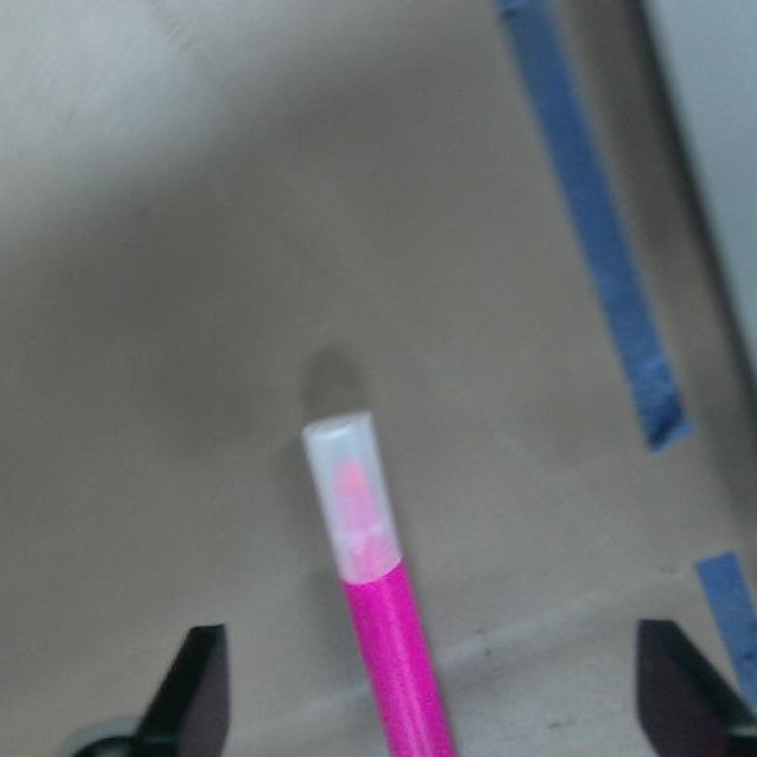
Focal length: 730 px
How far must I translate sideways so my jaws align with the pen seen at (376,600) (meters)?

Estimate: 0.011 meters left.

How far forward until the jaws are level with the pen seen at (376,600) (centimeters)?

About 1.3 centimeters, forward only.

